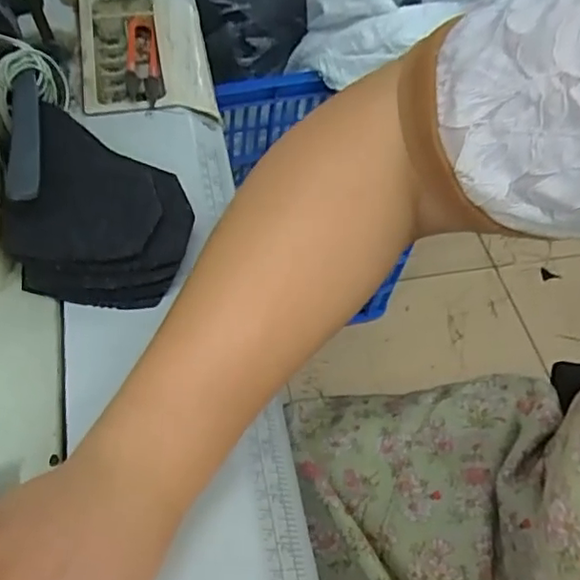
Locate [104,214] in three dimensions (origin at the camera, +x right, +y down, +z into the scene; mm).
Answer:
(-113, -46, 363)

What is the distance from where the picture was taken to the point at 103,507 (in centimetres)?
22.7

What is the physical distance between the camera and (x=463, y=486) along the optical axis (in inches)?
17.43

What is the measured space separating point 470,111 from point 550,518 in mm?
174

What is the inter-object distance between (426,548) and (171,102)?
1.209 feet

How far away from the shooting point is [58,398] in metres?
0.321

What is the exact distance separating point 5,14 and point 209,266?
0.245 metres

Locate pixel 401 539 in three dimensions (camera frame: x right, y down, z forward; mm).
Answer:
(79, 179, 431)

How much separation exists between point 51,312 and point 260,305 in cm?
14.8

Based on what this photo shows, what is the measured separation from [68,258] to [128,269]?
36 millimetres

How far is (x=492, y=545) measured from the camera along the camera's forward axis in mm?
421

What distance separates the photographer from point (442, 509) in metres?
0.436

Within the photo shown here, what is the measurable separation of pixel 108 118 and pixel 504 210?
28.8 centimetres

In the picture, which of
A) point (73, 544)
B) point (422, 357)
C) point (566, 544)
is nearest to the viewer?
point (73, 544)

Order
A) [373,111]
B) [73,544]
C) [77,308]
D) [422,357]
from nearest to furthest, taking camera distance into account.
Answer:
1. [73,544]
2. [373,111]
3. [77,308]
4. [422,357]

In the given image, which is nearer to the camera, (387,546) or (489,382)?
(387,546)

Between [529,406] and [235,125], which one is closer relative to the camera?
[529,406]

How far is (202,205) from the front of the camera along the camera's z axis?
0.419 metres

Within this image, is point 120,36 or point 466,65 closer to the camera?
point 466,65

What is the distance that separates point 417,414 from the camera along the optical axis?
49.6 cm

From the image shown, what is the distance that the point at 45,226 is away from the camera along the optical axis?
35.3cm

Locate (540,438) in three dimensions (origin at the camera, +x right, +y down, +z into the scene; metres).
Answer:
(0.177, 0.108, 0.450)

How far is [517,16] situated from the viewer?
256 mm
